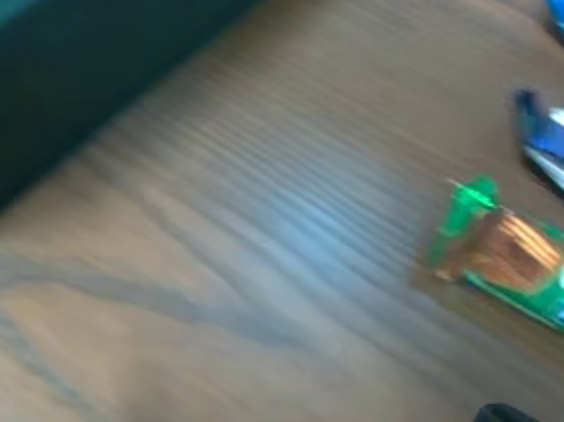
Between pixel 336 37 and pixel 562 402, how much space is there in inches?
6.36

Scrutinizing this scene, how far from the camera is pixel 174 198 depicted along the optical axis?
0.232 meters

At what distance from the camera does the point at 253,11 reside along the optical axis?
28.7cm

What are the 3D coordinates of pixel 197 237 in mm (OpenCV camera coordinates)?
(-30, 9, 227)

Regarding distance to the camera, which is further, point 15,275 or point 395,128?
point 395,128

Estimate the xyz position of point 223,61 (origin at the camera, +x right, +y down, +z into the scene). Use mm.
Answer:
(-24, -61, 269)

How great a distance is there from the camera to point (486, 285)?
23.6cm

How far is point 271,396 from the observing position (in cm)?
20.7

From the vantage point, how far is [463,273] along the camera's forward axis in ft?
0.778

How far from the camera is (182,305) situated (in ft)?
0.700

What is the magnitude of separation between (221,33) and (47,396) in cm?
16.4

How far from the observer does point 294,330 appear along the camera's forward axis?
0.722ft

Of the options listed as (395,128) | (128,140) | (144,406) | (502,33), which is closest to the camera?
(144,406)

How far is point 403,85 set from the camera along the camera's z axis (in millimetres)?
286

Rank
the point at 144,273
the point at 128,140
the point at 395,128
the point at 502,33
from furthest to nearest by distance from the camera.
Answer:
the point at 502,33
the point at 395,128
the point at 128,140
the point at 144,273

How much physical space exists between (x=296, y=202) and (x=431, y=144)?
64 mm

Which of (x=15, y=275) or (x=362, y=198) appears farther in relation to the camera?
(x=362, y=198)

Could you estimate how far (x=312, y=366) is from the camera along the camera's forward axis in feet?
0.708

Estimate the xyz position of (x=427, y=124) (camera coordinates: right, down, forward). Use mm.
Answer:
(56, -34, 279)

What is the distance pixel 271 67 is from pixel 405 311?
4.33 inches

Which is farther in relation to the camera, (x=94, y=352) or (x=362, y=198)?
(x=362, y=198)

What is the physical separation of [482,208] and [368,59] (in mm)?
86
